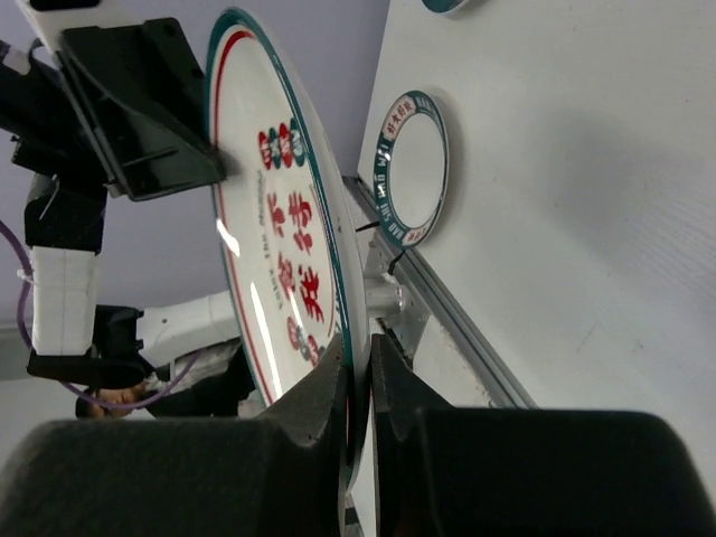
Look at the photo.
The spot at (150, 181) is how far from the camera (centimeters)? roughly 27.5 centimeters
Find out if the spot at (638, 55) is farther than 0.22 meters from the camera yes
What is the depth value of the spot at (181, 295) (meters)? roughly 0.873 meters
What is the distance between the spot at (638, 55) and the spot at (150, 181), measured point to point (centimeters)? roughly 33.5 centimeters
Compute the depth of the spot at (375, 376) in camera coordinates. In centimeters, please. roughly 10.2 centimeters
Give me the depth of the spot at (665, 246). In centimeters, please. roughly 28.6 centimeters
